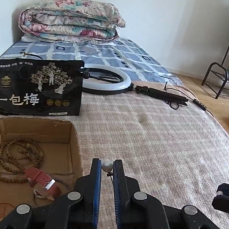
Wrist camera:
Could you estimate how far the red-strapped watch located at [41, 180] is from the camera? I'd estimate 7.9 inches.
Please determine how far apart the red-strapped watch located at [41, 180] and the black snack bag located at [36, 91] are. It's about 9.2 inches.
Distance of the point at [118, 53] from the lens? The depth is 40.7 inches.
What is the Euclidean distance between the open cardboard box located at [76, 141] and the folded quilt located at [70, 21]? My estimate is 39.3 inches.
